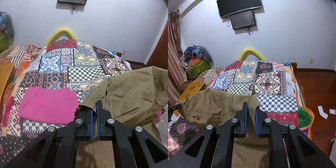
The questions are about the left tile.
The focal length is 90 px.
From the camera's point of view, is point x=59, y=42 more than 60in away? Return JSON. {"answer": false}
What's the straight distance from point x=73, y=91 over to the bed at x=71, y=68? In inches, please. No need to be exact. Return JSON. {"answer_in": 6}
For this image, determine the depth of the bed at x=71, y=68. In inches, please. No need to be exact. Return JSON. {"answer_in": 20}
